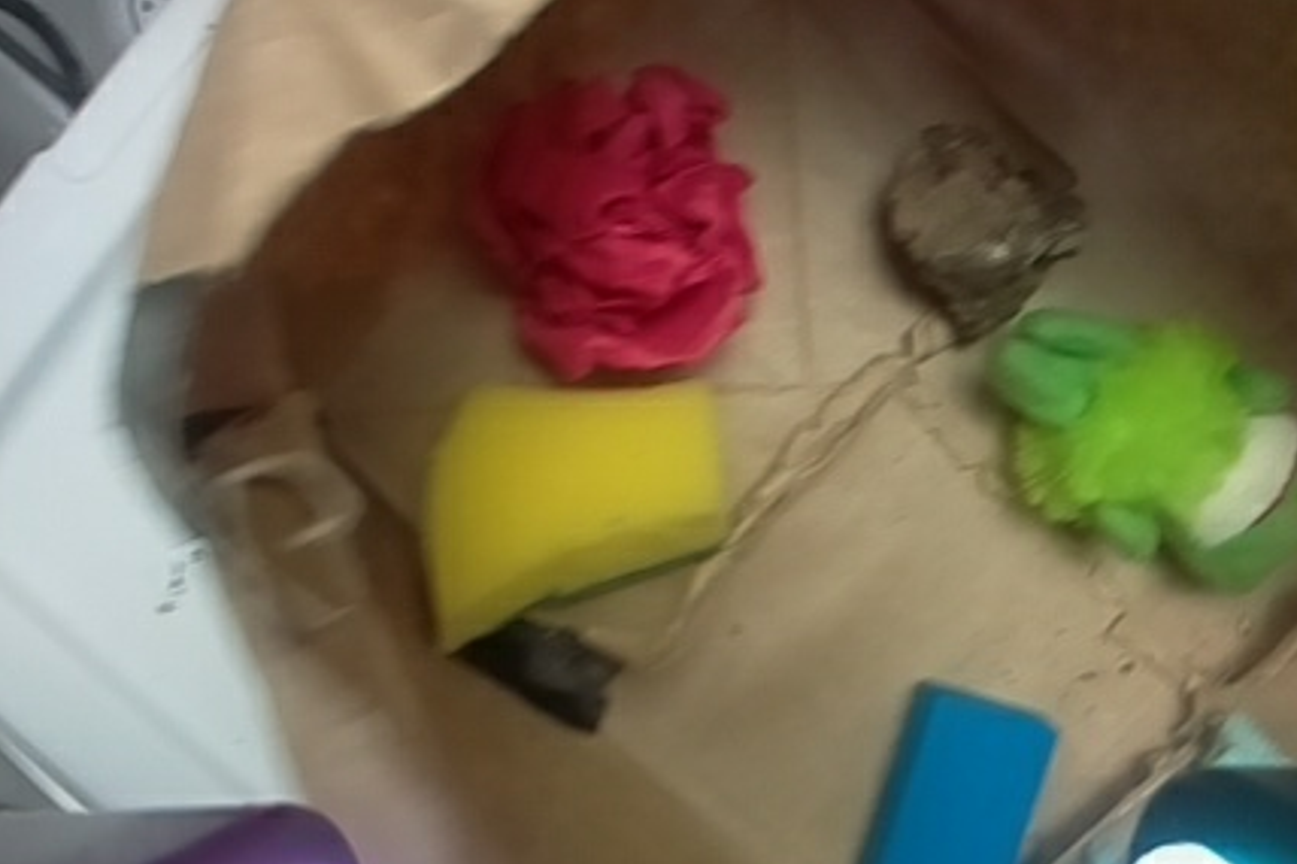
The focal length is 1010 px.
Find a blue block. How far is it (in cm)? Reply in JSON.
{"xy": [950, 829], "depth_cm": 21.1}
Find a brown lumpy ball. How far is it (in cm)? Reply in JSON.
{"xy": [983, 222], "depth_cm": 18.3}
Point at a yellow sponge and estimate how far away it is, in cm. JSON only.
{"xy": [574, 498], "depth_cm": 18.1}
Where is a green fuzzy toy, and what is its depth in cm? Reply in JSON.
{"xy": [1156, 441], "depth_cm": 18.5}
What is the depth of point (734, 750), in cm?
21.6
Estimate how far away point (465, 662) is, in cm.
20.3
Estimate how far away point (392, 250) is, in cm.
20.8
